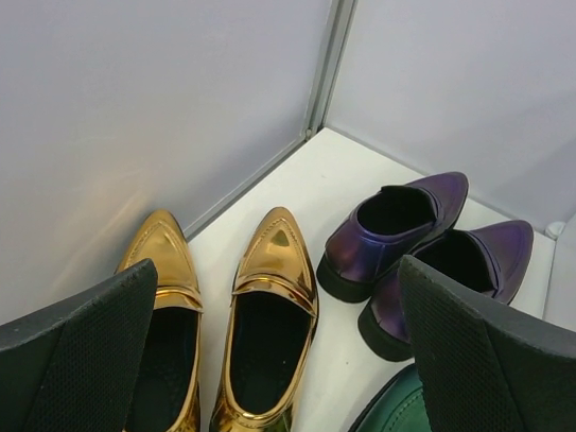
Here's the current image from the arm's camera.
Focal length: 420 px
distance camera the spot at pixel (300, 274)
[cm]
approx. 44.7 centimeters
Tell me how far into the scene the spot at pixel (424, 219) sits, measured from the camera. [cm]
approx. 49.6 centimeters
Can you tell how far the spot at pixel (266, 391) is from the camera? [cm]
approx. 31.9 centimeters
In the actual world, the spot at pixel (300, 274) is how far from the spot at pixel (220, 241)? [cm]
approx. 12.9 centimeters
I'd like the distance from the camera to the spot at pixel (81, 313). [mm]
approx. 93 millimeters
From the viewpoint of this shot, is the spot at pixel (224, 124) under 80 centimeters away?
yep
